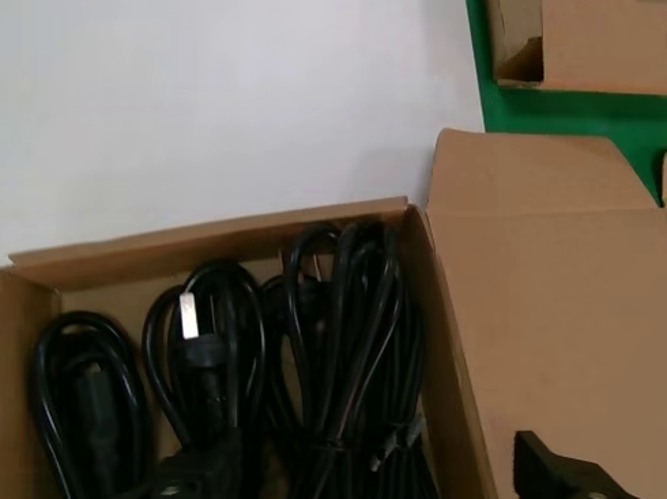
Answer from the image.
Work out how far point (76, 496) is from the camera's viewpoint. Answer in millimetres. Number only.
233
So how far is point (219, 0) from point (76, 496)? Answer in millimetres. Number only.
286
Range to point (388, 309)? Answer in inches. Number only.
9.5
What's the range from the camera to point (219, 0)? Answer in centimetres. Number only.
33.4
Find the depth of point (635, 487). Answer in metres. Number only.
0.275
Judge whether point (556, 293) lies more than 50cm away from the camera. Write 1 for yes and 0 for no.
0
